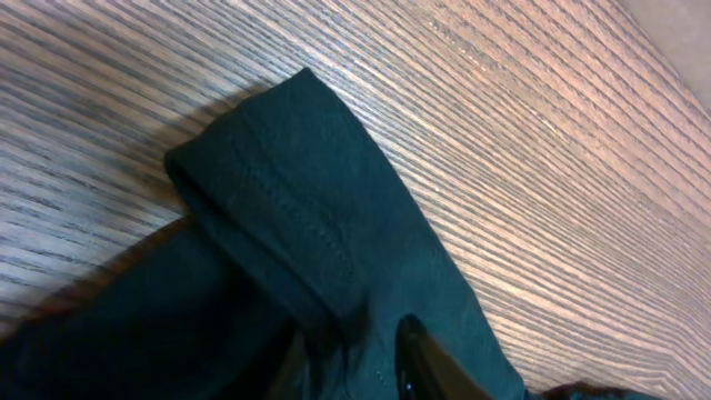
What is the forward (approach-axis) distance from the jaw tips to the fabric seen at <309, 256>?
1.1 in from the fingertips.
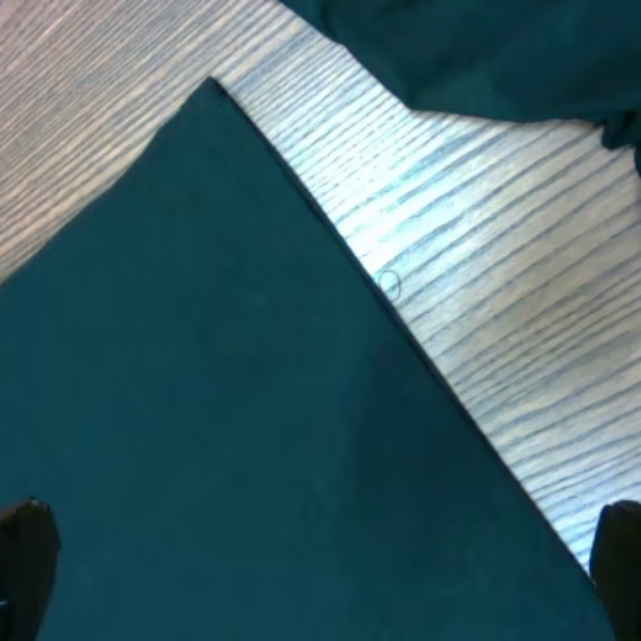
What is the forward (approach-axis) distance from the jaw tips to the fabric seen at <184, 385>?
7.6 in from the fingertips.
